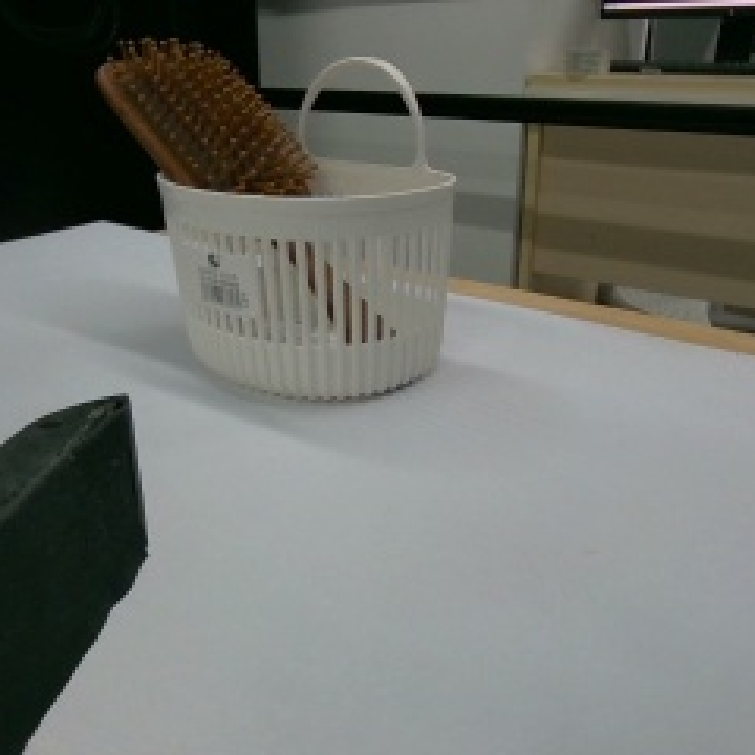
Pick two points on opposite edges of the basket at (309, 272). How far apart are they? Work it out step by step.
True size ≈ 14.4 cm
Edge pixels: (173, 262), (451, 208)
Size in pixels = √((451 − 173)² + (262 − 208)²) = 283 px
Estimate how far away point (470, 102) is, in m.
1.201
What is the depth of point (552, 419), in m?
0.328
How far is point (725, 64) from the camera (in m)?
1.547
